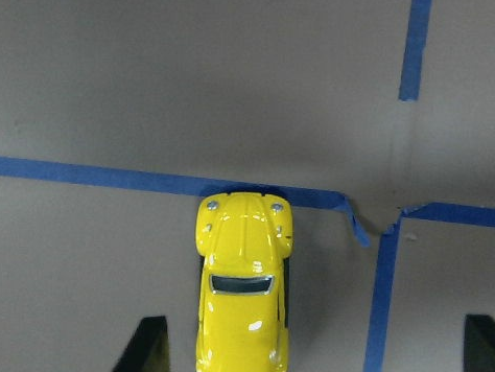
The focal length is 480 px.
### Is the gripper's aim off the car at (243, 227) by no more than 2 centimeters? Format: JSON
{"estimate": false}

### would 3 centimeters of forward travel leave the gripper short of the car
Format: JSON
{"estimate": true}

